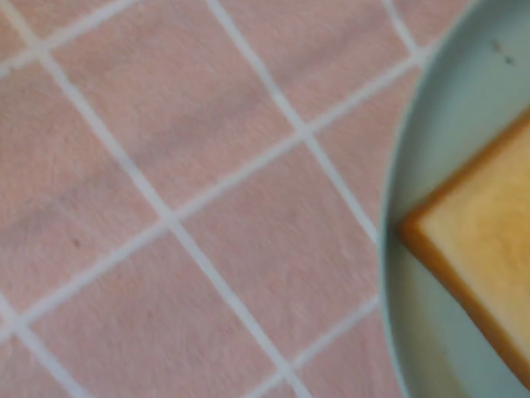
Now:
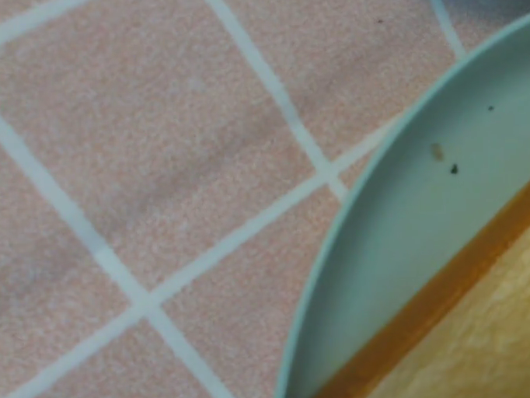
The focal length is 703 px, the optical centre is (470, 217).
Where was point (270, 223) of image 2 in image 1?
[378, 87]
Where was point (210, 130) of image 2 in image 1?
[339, 21]
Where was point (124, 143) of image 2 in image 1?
[286, 25]
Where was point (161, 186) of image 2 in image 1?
[308, 56]
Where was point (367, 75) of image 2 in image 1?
out of view
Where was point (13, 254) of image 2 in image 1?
[220, 90]
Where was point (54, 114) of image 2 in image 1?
[245, 4]
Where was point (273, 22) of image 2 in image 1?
out of view
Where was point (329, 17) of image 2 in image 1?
out of view
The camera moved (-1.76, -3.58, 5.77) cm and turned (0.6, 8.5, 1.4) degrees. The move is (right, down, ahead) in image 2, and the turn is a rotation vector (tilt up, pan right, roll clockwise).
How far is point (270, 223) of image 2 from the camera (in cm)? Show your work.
Match in image 1: (378, 87)
Lens distortion: small
Without the rotation = (378, 87) rotated by (-0.6, -8.5, -1.4) degrees = (266, 94)
Parallax in y = 94 − 223 = -129 px
Pixels from centre = 94 − 217 = -123 px
Depth = (focal length × move down − pixels from centre × move ahead) ÷ parallax = (703 × (-3.58) − (-123) × 5.77) ÷ (-129) = (-2516.74 − (-709.71)) ÷ (-129) = -1807.03 ÷ (-129) = 14.0 cm
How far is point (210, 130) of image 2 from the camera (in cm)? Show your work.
Match in image 1: (339, 21)
Lens distortion: small
Without the rotation = (339, 21) rotated by (-0.6, -8.5, -1.4) degrees = (223, 26)
Parallax in y = 26 − 130 = -104 px
Pixels from centre = 26 − 217 = -191 px
Depth = (focal length × move down − pixels from centre × move ahead) ÷ parallax = (703 × (-3.58) − (-191) × 5.77) ÷ (-104) = (-2516.74 − (-1102.07)) ÷ (-104) = -1414.67 ÷ (-104) = 13.6 cm
